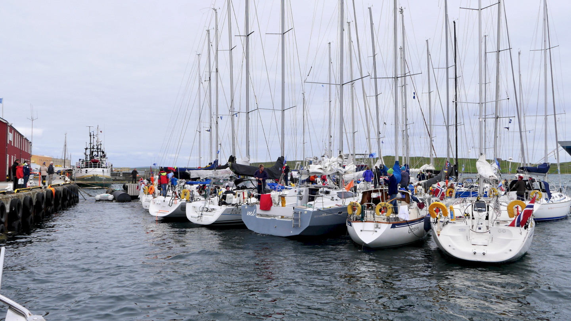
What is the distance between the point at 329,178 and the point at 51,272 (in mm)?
13103

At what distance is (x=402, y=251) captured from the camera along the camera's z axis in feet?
42.2

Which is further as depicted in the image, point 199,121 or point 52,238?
point 199,121

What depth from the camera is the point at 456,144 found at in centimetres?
2627

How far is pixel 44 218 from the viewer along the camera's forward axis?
23016mm

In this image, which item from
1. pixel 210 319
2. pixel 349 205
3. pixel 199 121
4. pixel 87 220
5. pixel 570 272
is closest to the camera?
pixel 210 319

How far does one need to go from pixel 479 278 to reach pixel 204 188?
704 inches

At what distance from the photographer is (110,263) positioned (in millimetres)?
11555

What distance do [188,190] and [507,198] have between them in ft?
56.4

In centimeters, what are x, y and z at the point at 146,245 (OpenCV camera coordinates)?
(-533, 327, 1453)

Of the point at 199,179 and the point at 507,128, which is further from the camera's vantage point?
the point at 507,128

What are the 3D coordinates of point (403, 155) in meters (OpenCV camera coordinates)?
(8.75, -0.37, 28.09)

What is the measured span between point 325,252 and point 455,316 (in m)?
5.93

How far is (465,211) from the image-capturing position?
1298 centimetres

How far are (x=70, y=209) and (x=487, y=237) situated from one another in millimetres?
29393

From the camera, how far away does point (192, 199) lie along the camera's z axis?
2166 centimetres

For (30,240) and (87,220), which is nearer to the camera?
(30,240)

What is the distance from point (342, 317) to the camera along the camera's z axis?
24.0 ft

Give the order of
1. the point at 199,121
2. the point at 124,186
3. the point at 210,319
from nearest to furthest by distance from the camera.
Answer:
the point at 210,319 < the point at 199,121 < the point at 124,186

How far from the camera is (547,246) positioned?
1397 centimetres

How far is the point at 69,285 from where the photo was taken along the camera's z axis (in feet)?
30.5

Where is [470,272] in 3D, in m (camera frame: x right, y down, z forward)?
(5.05, 3.04, 10.28)

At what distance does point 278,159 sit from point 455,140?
14.2 m
